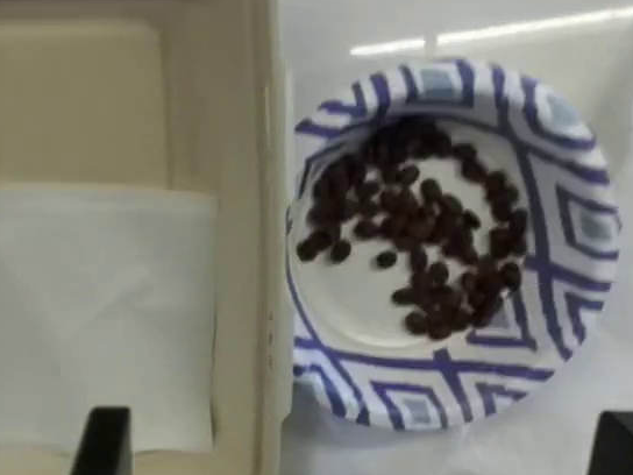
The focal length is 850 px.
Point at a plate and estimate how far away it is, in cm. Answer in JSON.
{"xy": [400, 381], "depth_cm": 37.1}
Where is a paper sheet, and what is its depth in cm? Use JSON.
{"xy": [69, 264], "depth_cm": 35.3}
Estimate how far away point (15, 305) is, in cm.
35.8
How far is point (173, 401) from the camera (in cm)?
37.6
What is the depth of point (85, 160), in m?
0.34
